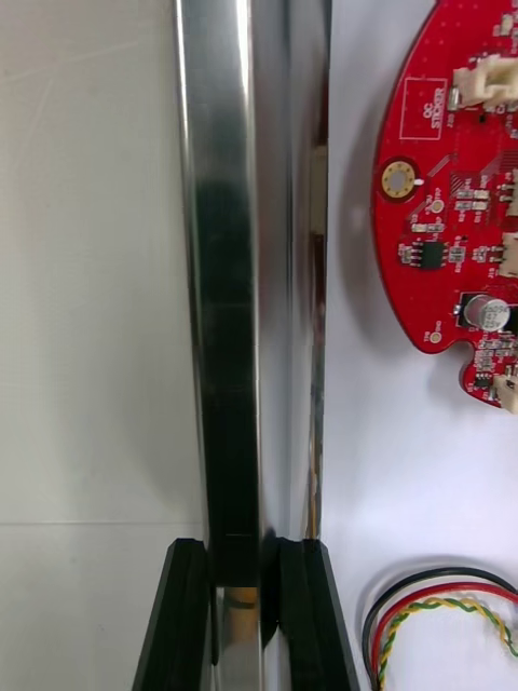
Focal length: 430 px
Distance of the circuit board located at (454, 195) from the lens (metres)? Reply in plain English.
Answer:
The distance between the lens and the circuit board located at (454, 195) is 0.075 m.
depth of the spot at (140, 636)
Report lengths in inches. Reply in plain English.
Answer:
The spot at (140, 636) has a depth from the camera of 5.2 in.
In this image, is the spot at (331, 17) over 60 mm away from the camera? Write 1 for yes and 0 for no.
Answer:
1
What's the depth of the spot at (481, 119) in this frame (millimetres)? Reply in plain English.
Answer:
In camera coordinates, the spot at (481, 119) has a depth of 71 mm.
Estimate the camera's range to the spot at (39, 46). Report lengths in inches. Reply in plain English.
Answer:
Measured from the camera, the spot at (39, 46) is 3.3 in away.
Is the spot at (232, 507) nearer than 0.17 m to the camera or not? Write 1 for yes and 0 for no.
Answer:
1
